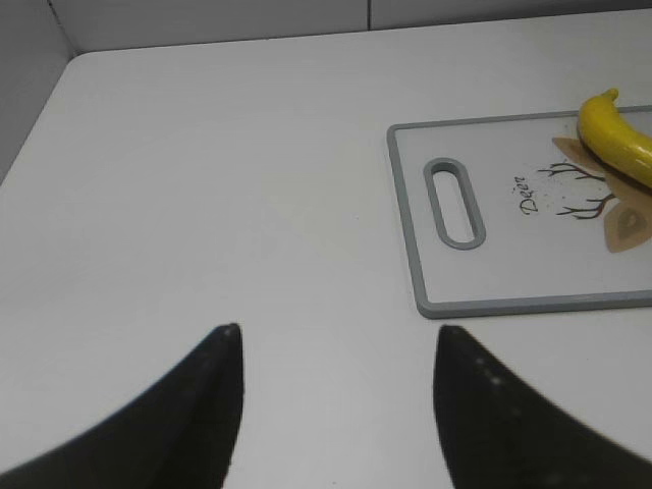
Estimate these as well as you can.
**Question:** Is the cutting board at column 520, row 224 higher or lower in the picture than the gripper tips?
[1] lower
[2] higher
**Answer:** [2]

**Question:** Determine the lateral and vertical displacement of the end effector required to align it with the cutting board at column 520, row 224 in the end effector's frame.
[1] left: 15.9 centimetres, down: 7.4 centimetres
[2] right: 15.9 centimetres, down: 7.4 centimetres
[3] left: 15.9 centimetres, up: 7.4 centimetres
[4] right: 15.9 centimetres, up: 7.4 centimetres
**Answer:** [2]

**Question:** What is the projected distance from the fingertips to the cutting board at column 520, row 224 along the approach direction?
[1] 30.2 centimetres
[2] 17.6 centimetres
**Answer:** [1]

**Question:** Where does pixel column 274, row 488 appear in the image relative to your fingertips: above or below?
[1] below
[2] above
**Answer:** [1]

